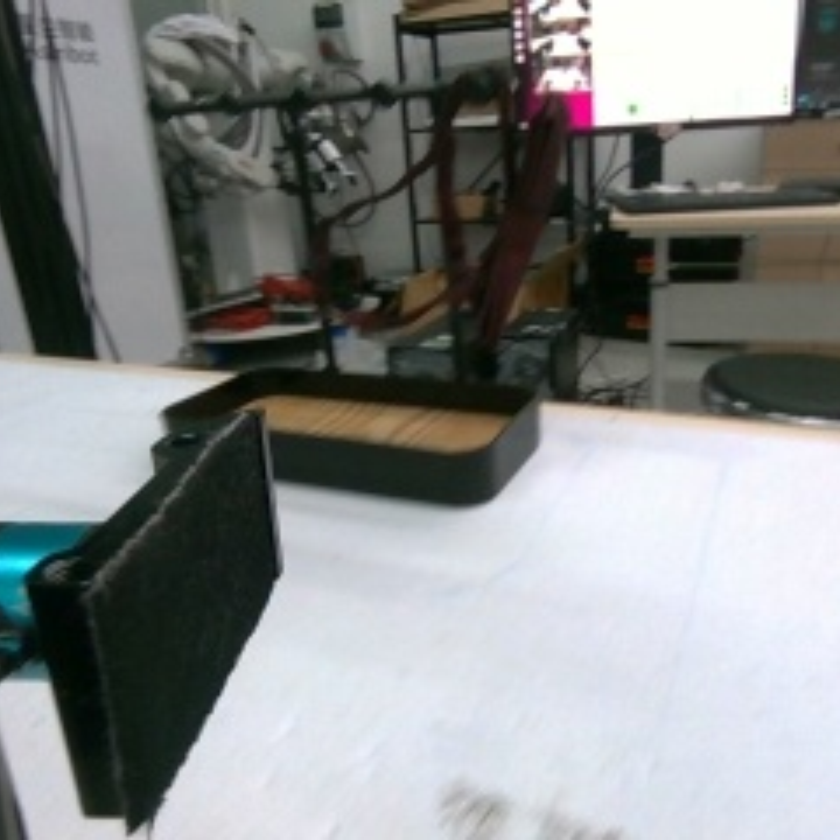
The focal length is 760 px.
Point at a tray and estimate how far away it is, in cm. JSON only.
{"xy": [404, 460], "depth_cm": 36.4}
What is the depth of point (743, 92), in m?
1.666
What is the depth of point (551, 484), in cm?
38.5
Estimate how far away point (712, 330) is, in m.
1.925
